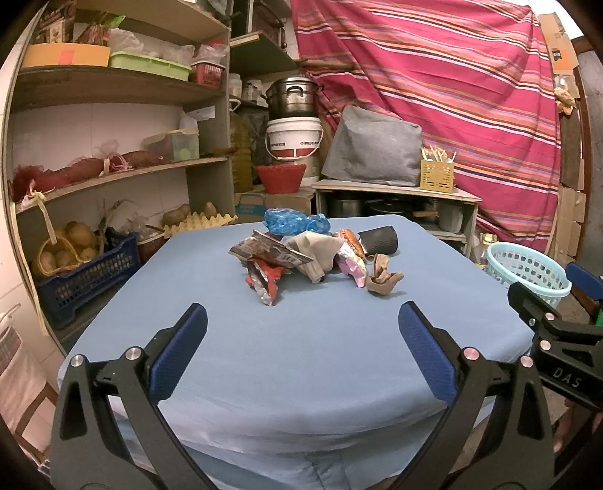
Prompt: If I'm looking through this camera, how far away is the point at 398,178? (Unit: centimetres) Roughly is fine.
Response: Approx. 98 cm

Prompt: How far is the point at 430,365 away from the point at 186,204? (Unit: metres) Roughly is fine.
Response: Approx. 1.12 m

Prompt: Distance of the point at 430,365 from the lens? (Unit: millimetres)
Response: Approx. 71 mm

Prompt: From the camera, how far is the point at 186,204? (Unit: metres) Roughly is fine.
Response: Approx. 1.00 m

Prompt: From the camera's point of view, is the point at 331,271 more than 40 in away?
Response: No

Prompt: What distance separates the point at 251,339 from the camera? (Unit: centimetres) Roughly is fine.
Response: Approx. 27 cm

